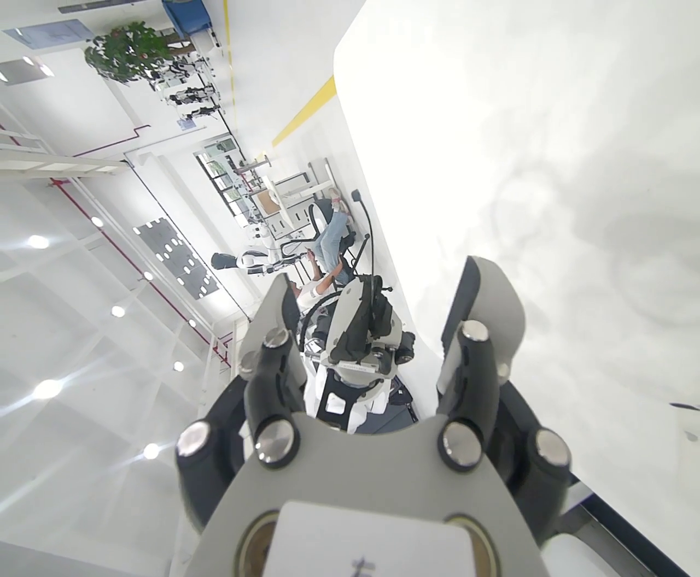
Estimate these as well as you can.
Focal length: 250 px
Taking the spot at (180, 542) as the reference, the spot at (136, 310) is farther away by 133cm.
Taking the spot at (148, 485) as the reference, the spot at (176, 339) is farther away by 169cm.
Taking the spot at (593, 237) as the reference, the spot at (538, 348) is farther away by 10cm.
Measured from the camera, the spot at (142, 425) is 368cm away.
